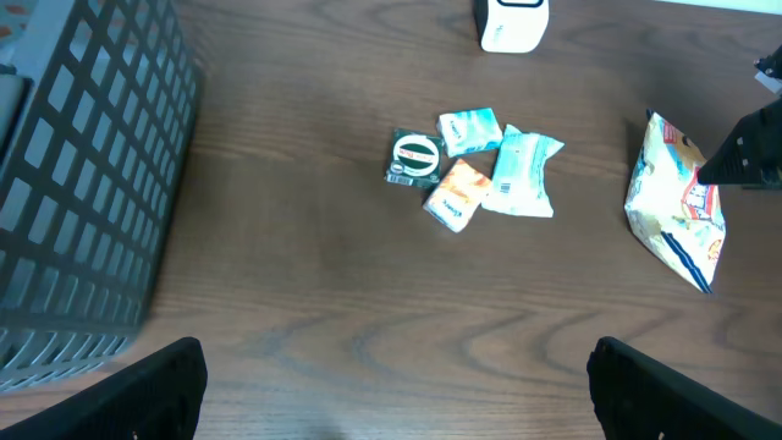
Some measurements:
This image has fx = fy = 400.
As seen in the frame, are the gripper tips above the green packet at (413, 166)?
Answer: no
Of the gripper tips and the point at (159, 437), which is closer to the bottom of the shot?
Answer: the point at (159, 437)
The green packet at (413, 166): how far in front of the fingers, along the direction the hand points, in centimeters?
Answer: 38.5cm
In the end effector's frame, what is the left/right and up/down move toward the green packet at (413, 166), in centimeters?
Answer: 2.3cm to the right and 7.9cm down
